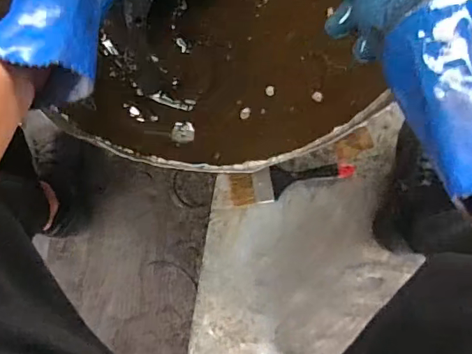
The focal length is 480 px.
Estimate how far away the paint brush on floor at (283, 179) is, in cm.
82.1
